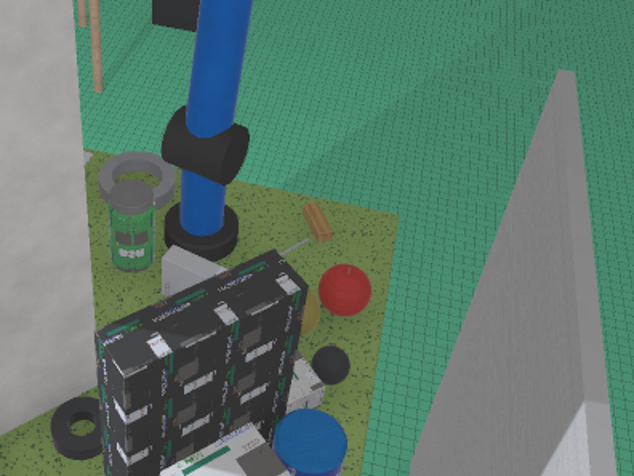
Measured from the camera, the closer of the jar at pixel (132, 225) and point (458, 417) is the jar at pixel (132, 225).
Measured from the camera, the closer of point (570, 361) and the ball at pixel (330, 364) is point (570, 361).
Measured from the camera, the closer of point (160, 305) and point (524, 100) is point (160, 305).
